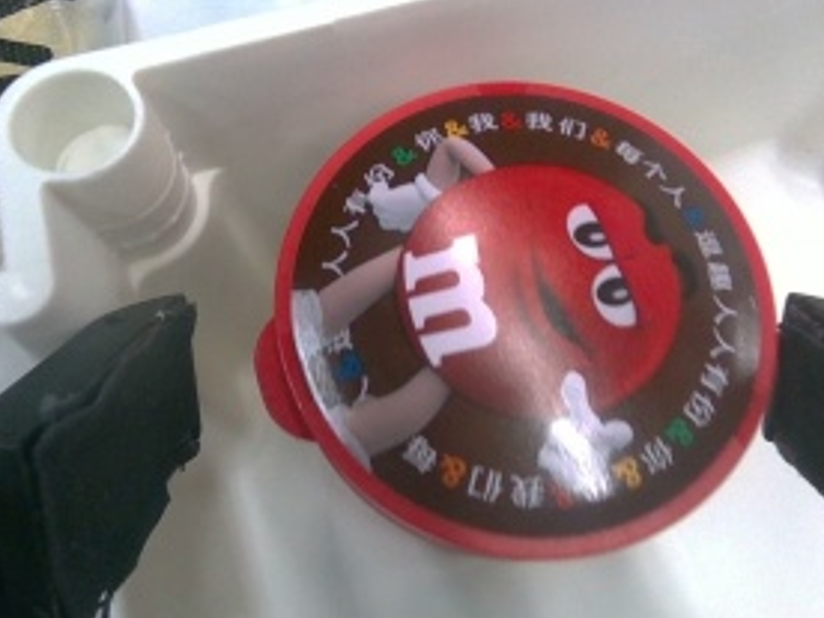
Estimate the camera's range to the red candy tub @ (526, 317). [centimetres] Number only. 7.8
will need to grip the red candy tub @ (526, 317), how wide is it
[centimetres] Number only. 6.2
